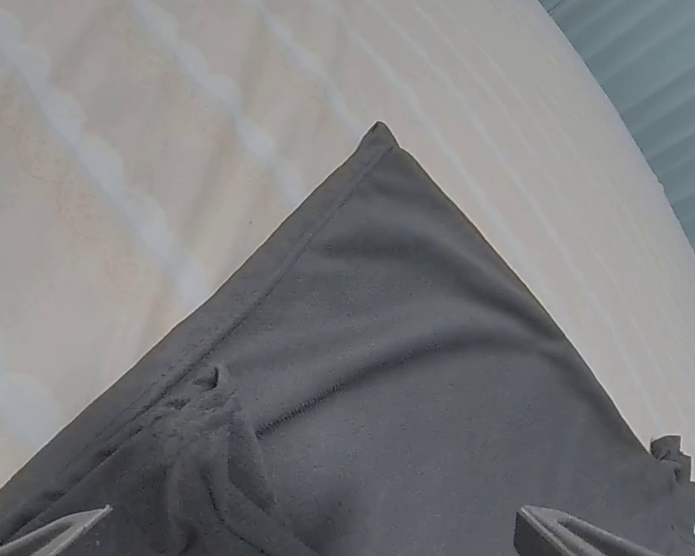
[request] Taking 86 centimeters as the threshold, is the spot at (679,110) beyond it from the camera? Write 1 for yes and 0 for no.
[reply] 1
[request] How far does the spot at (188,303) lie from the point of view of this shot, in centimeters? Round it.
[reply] 16 centimeters
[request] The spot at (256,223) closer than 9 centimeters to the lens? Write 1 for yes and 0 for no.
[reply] 0
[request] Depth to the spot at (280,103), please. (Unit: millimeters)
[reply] 233 millimeters
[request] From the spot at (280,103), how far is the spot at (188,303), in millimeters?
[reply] 131 millimeters
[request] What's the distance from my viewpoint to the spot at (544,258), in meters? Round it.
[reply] 0.36 meters
